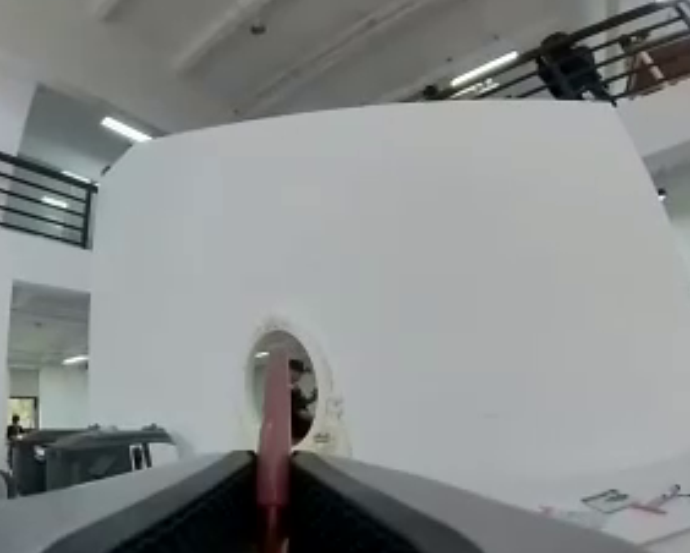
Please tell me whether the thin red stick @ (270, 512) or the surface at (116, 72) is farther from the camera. The surface at (116, 72).
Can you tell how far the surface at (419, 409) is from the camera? It's roughly 141 cm from the lens.
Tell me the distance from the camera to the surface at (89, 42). Depth: 369 cm.
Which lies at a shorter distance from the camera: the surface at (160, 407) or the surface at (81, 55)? The surface at (160, 407) sits closer.
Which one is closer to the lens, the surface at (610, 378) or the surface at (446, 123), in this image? Should be the surface at (610, 378).
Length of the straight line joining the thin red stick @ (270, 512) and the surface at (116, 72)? Roughly 569 cm in a straight line.
